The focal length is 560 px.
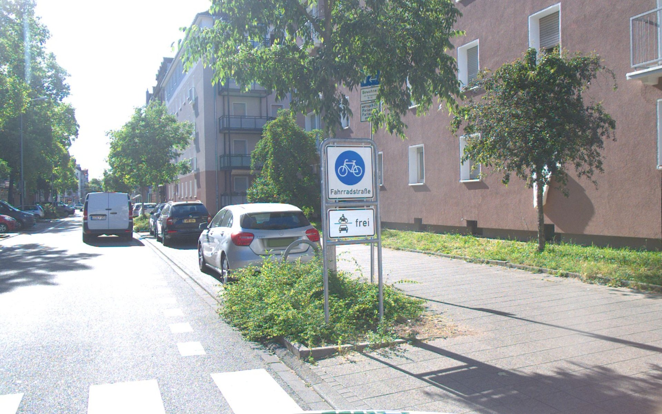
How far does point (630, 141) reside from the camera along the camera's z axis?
12.4 m

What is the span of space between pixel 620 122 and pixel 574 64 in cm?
283

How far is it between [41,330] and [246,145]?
38.6m

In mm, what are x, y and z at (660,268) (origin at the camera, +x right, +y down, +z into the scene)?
(5511, 1055, 9471)

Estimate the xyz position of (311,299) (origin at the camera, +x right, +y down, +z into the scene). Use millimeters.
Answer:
(-297, 1091, 6671)

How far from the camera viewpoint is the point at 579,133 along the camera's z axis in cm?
1058

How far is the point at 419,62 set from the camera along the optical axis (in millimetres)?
7781

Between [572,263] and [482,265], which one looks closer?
[572,263]

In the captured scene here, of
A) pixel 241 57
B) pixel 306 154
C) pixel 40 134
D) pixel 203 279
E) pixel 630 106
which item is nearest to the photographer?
pixel 241 57

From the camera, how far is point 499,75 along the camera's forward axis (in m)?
10.8

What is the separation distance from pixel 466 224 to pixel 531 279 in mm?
8723

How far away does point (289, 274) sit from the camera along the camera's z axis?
7.45 m

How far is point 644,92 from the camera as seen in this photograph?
1203 cm

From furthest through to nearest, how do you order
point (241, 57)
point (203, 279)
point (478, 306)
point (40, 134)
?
point (40, 134) → point (203, 279) → point (241, 57) → point (478, 306)

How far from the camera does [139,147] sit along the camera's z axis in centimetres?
2904

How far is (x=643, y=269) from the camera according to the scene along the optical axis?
937cm

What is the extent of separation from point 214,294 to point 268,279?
6.97 ft

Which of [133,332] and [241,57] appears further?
[241,57]

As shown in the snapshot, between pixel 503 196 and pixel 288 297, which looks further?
pixel 503 196

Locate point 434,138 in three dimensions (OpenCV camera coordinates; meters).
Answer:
(3.49, -2.21, 19.70)

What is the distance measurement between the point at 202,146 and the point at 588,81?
3690 centimetres

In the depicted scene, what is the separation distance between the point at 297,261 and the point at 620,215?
787 centimetres

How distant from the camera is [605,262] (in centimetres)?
1022
